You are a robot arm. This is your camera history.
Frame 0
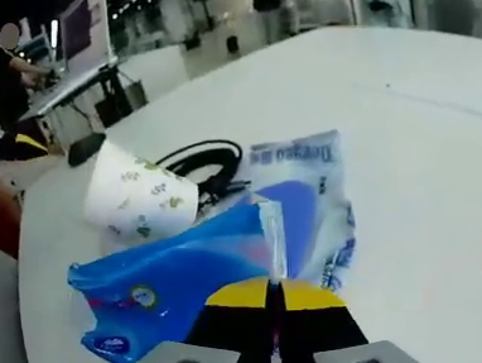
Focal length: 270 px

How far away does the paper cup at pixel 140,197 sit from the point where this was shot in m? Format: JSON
{"result_m": 0.175}
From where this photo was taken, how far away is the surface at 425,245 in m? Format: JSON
{"result_m": 0.153}
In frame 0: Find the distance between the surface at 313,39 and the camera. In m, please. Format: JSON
{"result_m": 0.772}
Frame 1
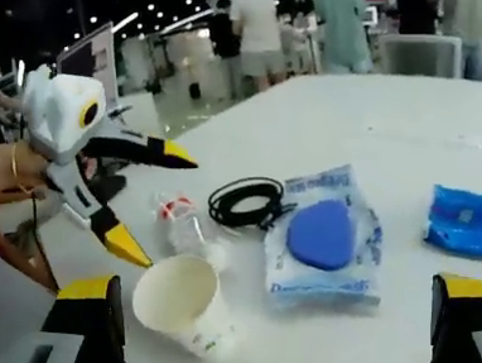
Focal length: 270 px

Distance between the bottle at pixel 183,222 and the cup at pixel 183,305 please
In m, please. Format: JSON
{"result_m": 0.113}
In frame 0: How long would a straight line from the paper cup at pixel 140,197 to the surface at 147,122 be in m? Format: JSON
{"result_m": 0.395}
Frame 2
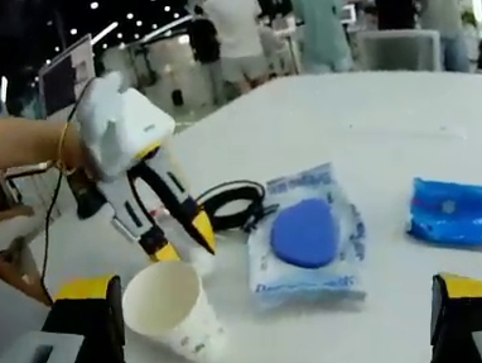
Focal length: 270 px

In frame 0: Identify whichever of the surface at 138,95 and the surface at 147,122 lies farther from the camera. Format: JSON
{"result": "surface at 138,95"}
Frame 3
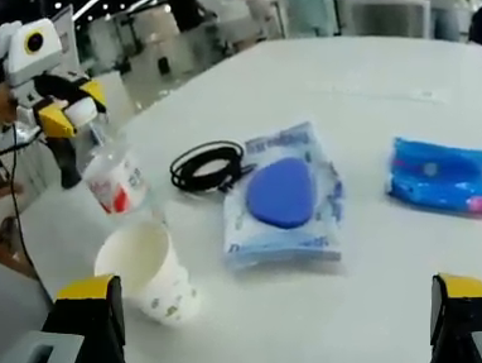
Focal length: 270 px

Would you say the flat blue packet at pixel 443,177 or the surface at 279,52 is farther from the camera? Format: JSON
{"result": "surface at 279,52"}
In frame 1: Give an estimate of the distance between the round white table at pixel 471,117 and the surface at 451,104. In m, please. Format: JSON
{"result_m": 0.108}
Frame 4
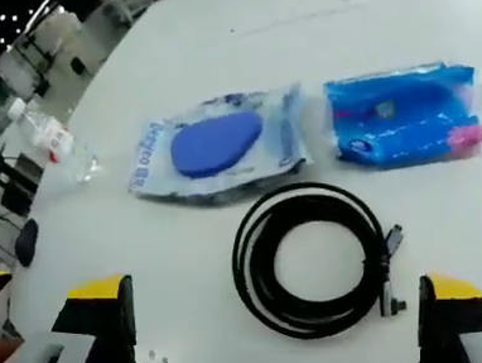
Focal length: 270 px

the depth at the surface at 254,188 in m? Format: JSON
{"result_m": 0.233}
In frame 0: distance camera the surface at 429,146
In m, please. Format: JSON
{"result_m": 0.229}
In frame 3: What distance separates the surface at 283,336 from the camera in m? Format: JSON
{"result_m": 0.179}
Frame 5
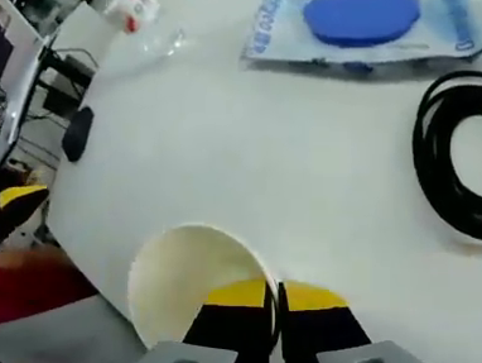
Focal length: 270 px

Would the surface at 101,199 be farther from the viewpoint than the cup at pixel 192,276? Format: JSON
{"result": true}
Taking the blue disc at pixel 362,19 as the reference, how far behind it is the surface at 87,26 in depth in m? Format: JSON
{"result_m": 1.257}
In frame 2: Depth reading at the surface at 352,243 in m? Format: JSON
{"result_m": 0.256}
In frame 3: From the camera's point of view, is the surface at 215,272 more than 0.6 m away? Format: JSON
{"result": false}
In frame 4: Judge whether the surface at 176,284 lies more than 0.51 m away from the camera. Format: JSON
{"result": false}
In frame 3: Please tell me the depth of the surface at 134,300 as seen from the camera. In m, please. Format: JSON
{"result_m": 0.159}
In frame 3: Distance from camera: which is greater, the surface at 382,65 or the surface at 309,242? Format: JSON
{"result": "surface at 382,65"}
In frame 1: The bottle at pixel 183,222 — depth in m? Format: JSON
{"result_m": 0.299}
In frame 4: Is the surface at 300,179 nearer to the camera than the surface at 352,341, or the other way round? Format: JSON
{"result": "surface at 352,341"}
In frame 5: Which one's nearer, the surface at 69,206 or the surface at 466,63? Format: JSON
{"result": "surface at 466,63"}
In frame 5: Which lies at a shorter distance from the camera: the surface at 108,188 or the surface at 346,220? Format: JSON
{"result": "surface at 346,220"}
